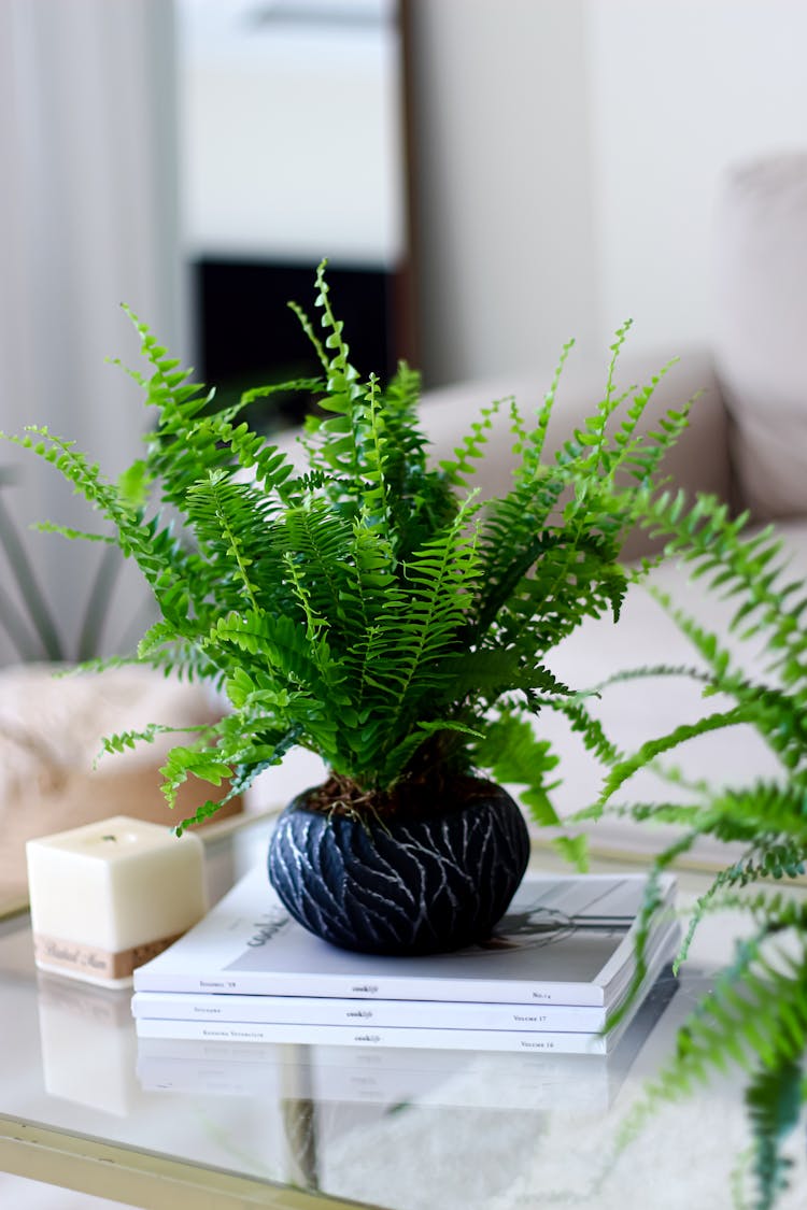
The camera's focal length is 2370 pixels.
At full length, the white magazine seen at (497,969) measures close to 0.3 m.
